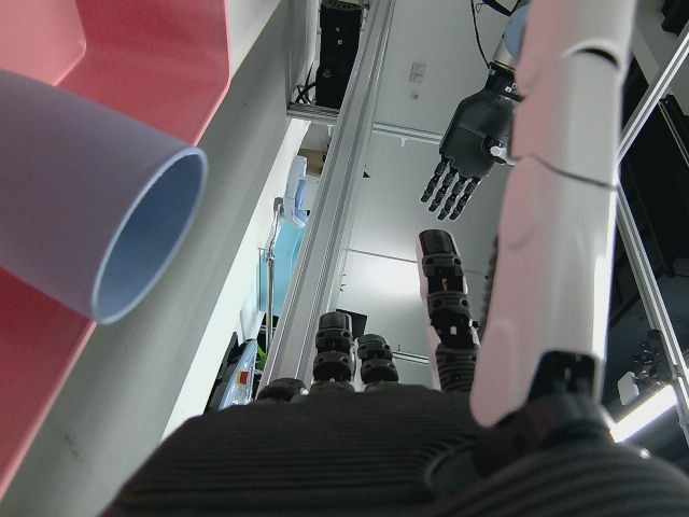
Question: Would you say the spot at <328, 474> or the spot at <67, 449> is farther from the camera?
Answer: the spot at <67, 449>

Question: Distance of the spot at <229, 427> from the lens in centimetres? A rough figure will do.
Answer: 8 cm

Question: Which one is less deep in the scene, the spot at <236, 168> or the spot at <504, 415>?
Answer: the spot at <504, 415>

Question: Tell me how far into the scene the spot at <177, 372> sits, measured from the camera. In centimetres, please. A rough figure will do.
Answer: 69 cm

Question: What is the depth value of the spot at <317, 348> in centimetres? A rough figure will do.
Answer: 24 cm

